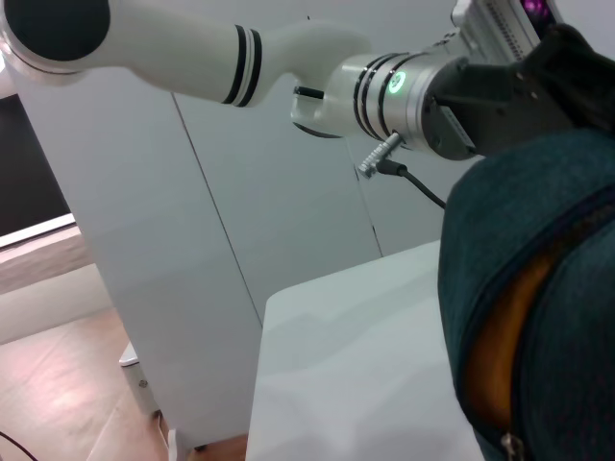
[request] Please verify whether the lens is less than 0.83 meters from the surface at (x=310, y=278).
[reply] no
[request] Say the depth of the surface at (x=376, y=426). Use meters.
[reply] 0.406 meters
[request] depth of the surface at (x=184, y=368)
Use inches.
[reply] 66.1 inches
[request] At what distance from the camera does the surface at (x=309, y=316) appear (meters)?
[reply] 0.625 meters
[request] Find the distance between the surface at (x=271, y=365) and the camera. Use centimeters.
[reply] 54.1 centimeters
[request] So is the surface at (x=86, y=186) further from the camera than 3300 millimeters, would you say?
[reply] no
